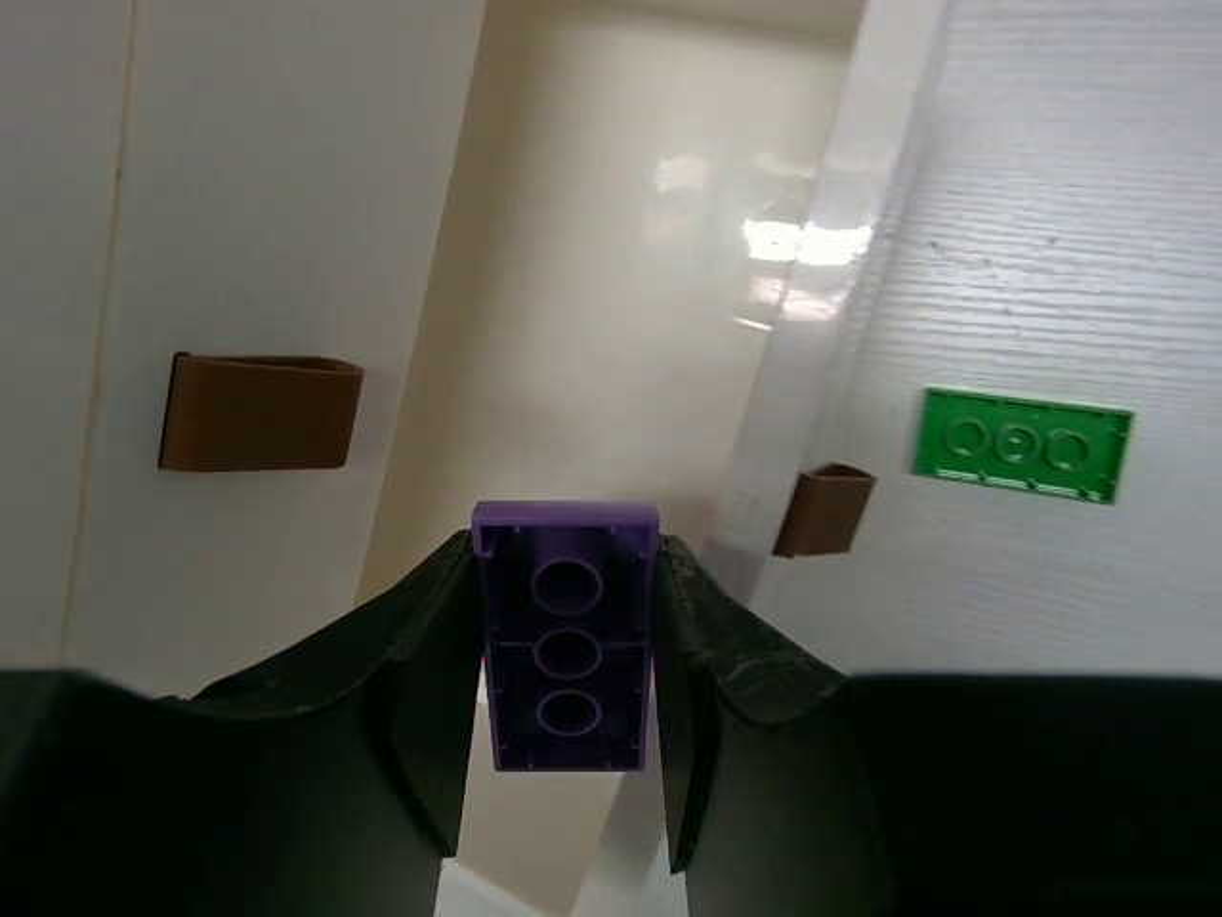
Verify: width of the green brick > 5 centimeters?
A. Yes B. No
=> B
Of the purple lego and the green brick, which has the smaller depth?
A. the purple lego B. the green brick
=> A
